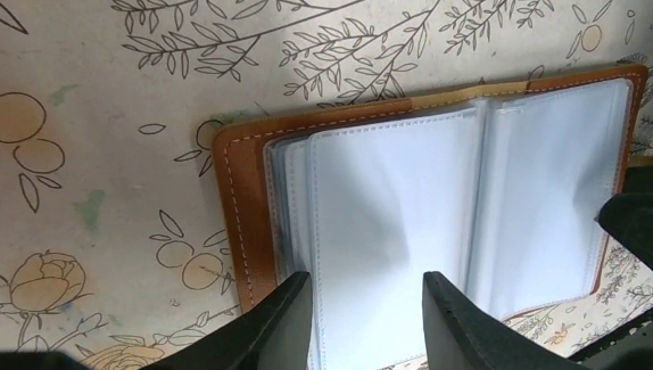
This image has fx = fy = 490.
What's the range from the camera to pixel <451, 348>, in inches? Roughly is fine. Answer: Approx. 3 in
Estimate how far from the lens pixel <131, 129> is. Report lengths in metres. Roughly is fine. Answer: Approx. 0.13 m
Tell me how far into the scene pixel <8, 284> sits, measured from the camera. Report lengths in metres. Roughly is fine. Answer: Approx. 0.13 m
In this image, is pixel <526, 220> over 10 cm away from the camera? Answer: Yes
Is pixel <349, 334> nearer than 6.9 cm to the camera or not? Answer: No
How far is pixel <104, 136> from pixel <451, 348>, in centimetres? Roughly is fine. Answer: Approx. 9 cm
